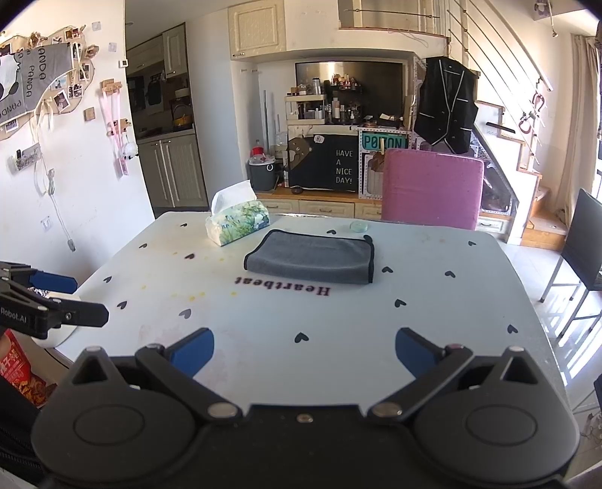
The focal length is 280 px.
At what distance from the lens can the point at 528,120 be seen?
147.9 cm

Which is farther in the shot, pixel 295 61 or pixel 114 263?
pixel 295 61

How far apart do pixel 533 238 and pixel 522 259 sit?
1.064ft

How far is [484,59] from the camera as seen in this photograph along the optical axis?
133.9cm

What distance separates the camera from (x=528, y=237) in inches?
78.10

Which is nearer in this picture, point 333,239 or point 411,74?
point 333,239

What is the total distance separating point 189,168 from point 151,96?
4.162ft

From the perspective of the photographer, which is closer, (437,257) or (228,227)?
(437,257)

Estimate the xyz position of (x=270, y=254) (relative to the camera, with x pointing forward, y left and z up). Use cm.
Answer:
(69.5, 8.9, 1.7)

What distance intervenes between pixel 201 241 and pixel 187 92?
2.104m

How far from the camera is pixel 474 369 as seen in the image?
70mm

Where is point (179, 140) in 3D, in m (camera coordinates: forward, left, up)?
(2.333, 1.233, 1.162)

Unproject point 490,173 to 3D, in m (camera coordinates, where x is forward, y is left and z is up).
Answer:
(1.837, -1.490, 0.709)

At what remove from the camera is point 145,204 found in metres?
1.391

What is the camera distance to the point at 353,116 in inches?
79.13

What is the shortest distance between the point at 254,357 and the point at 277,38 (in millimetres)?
2190

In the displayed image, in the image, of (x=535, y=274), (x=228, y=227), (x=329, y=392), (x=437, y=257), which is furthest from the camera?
(x=535, y=274)

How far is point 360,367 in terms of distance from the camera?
17.11 inches

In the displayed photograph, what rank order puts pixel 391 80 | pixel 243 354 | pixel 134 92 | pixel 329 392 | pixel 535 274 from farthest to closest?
pixel 134 92 > pixel 391 80 > pixel 535 274 > pixel 243 354 > pixel 329 392

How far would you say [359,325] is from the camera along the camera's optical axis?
51.4cm

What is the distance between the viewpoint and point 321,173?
7.604 ft

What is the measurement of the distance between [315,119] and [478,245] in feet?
5.954

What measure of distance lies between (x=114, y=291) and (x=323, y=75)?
2406mm
